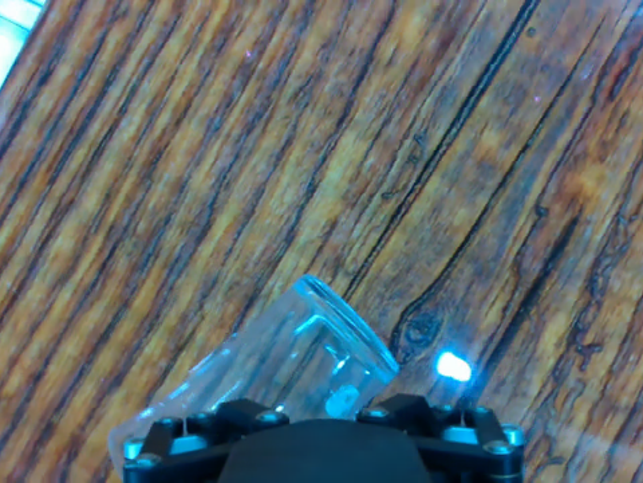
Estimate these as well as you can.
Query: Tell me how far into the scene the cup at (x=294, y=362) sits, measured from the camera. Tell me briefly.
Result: 36.0 centimetres from the camera.
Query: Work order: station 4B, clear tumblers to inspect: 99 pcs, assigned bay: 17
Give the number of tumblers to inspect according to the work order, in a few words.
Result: 99 pcs
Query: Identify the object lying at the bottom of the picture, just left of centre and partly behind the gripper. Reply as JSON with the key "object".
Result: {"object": "clear cup"}
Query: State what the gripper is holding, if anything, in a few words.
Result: Nothing appears to be held
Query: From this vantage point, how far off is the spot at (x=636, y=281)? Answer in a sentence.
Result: It's 37.1 centimetres away.
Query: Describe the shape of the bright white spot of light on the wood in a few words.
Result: A small, rounded blob
